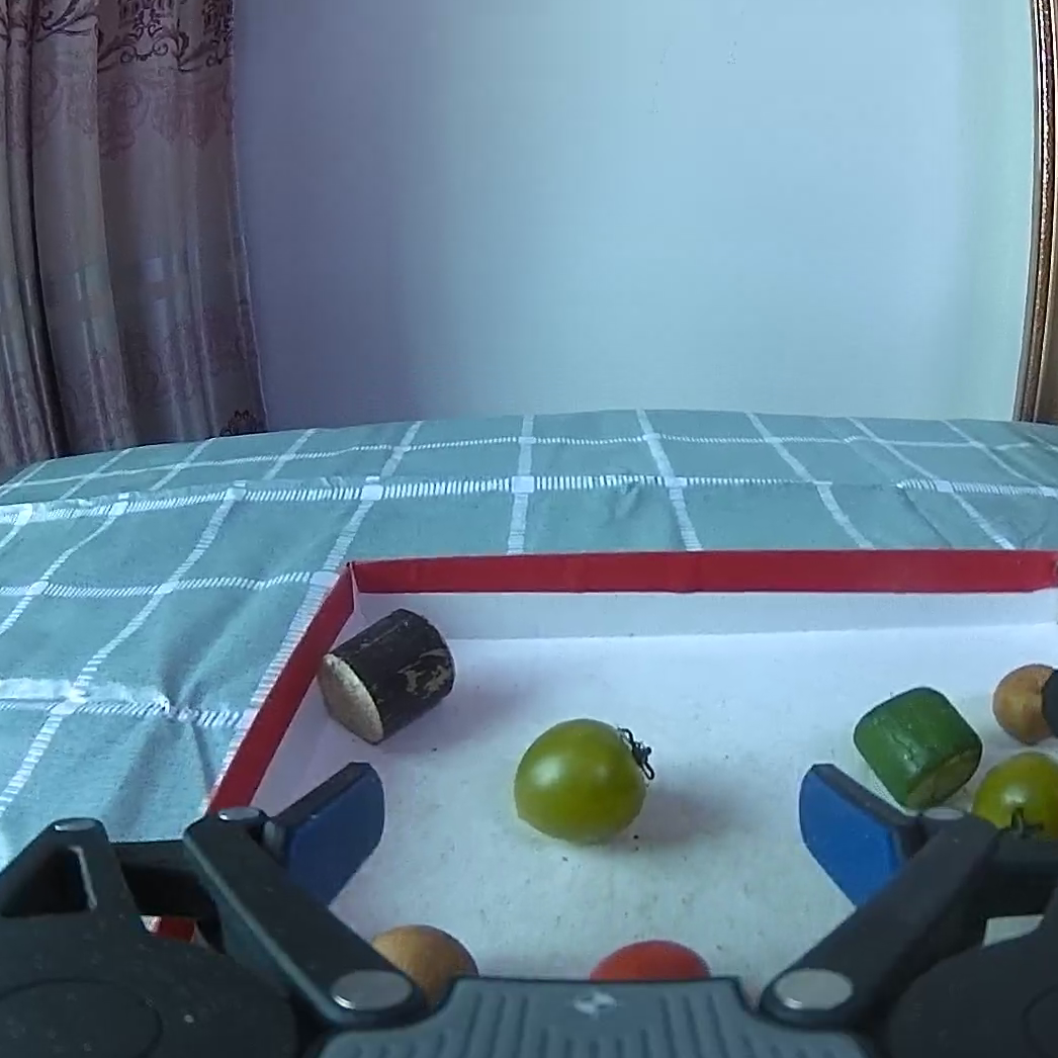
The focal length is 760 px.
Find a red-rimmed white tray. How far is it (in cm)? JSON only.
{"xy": [697, 570], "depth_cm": 29.2}
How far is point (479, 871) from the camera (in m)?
0.195
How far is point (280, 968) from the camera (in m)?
0.064
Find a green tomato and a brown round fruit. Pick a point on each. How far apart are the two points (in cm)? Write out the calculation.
Green tomato: at (581, 781), depth ≈ 19.2 cm
Brown round fruit: at (1026, 702), depth ≈ 22.5 cm
Difference across the image ≈ 15.1 cm
Depth difference = 22.5 − 19.2 = 3.3 cm
Straight-line distance = √(difference across the image² + depth difference²) = √(15.1² + 3.3²) = 15.5 cm
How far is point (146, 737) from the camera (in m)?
0.238
